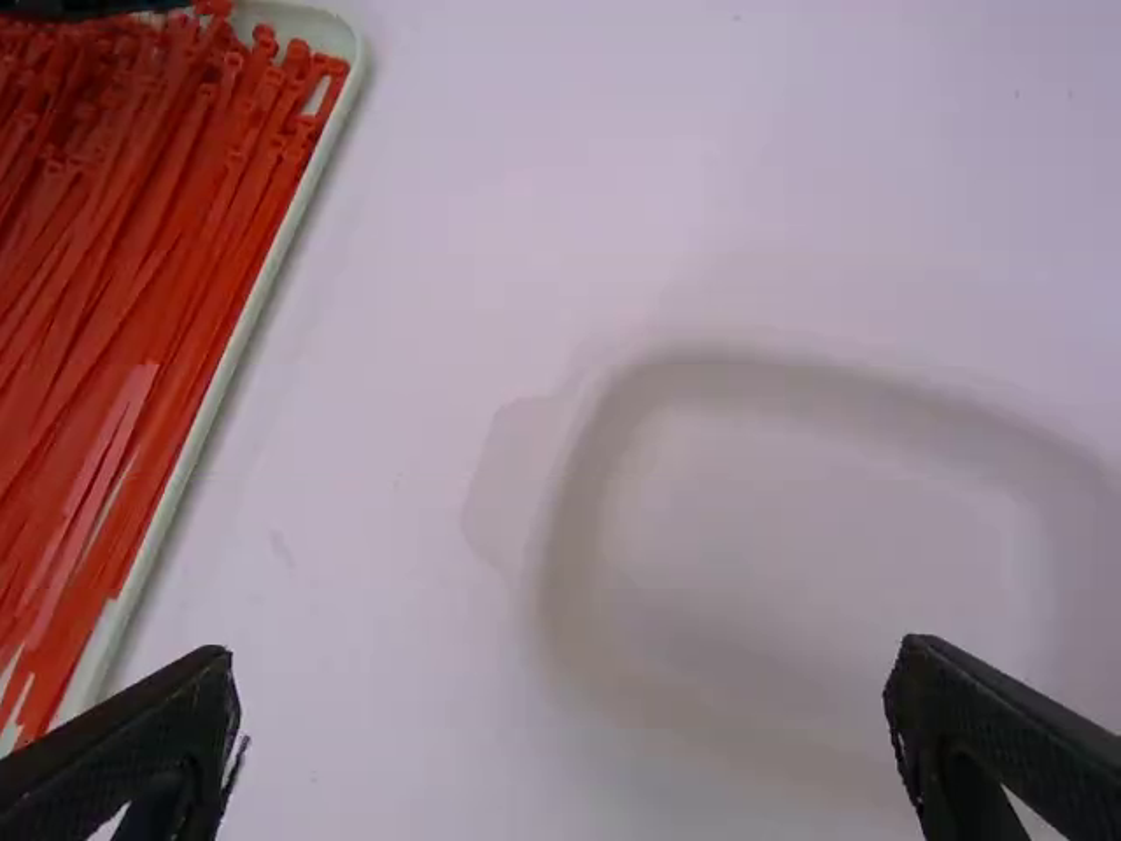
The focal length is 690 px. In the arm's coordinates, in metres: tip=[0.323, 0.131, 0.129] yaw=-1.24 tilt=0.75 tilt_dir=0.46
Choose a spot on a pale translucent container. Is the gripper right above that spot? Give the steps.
Pale translucent container: pixel (789, 544)
Spot straight below the gripper: (625, 653)
Gap right in the image ~ 0.062 m
Gap up in the image ~ 0.038 m
Image right, in the arm's axes = (cos(yaw), sin(yaw)) = (cos(-1.24), sin(-1.24)) = (0.325, -0.946)
Image up, in the arm's axes = (-sin(yaw), cos(yaw)) = (0.946, 0.325)
Move = gap right * image right + gap up * image up = 0.062 * (0.325, -0.946) + 0.038 * (0.946, 0.325) = (0.056, -0.046) m
Goal = tip + move = (0.323, 0.131) + (0.056, -0.046) = (0.379, 0.085) m
Distance to move = sqrt(0.056**2 + (-0.046)**2) = 0.072 m
Lined up (within 0.02 m)? 0.072 >= 0.02, so no
